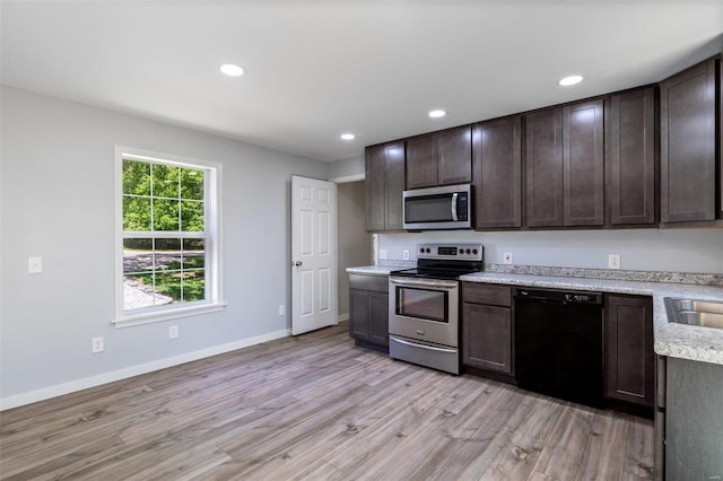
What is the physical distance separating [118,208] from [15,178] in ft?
2.23

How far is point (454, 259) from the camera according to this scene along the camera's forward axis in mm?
3789

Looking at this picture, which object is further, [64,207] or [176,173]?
[176,173]

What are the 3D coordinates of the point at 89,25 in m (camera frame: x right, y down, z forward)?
(-1.47, -1.16, 1.87)

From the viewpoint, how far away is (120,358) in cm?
314

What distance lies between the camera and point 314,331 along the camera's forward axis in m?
4.74

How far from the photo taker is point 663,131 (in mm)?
2404

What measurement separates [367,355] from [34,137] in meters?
3.52

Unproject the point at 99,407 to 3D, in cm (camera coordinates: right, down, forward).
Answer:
(-199, 127, 263)

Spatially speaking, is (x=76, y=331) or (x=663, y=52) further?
(x=76, y=331)

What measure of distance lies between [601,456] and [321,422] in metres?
1.72

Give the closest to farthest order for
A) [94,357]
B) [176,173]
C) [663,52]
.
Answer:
1. [663,52]
2. [94,357]
3. [176,173]

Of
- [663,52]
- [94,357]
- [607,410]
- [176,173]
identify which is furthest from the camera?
[176,173]

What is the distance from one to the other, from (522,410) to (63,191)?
4.01 meters

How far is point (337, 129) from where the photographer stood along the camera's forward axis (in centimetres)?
362

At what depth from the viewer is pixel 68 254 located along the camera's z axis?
2.86m

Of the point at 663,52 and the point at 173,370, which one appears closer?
the point at 663,52

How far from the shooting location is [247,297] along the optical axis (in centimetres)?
414

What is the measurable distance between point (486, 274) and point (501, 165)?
1045 mm

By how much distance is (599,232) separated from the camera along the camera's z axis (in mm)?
2998

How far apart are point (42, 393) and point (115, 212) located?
1.53 m

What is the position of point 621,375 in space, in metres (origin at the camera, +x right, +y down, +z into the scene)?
(1.83, 0.95, 2.43)

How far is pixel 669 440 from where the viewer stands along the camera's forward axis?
3.75 ft
